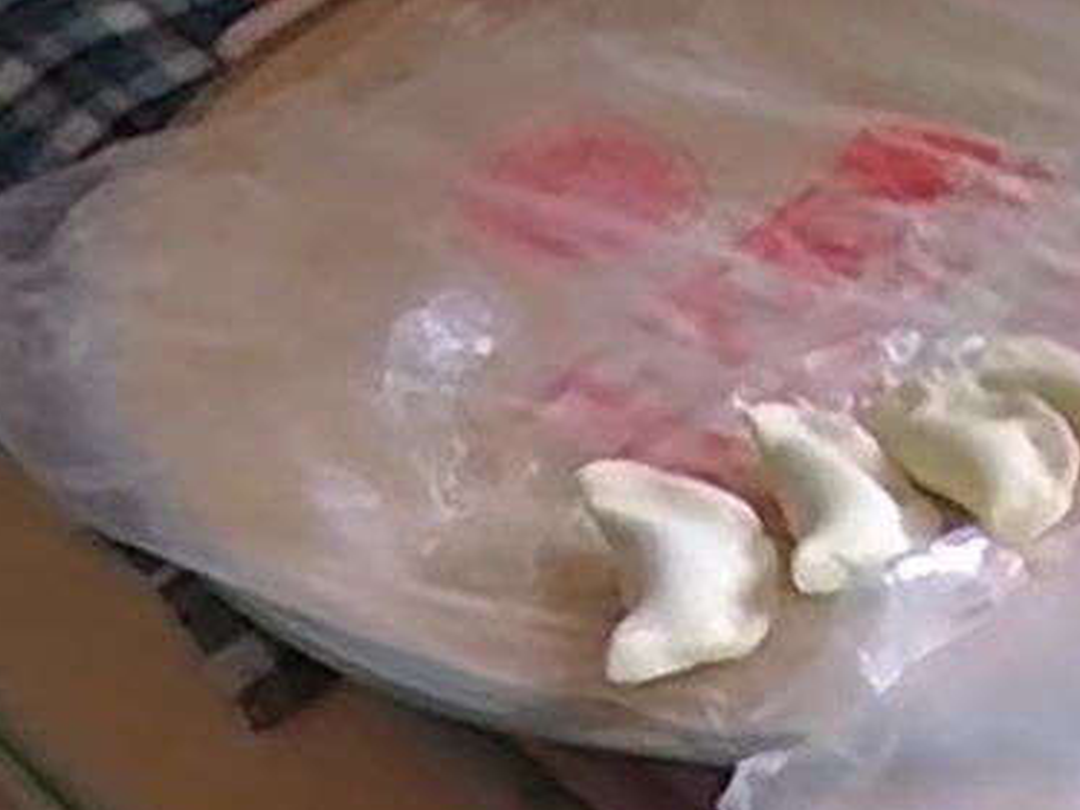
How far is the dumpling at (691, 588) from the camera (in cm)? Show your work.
Edge pixels: (636, 461), (636, 689)
Real size ≈ 4.5 cm
Size in pixels = 689 − 461 = 228 px
Focal length ≈ 2040 px
Distance = focal length × real size ÷ size in pixels = 2040 × 4.5 ÷ 228 = 40.3 cm
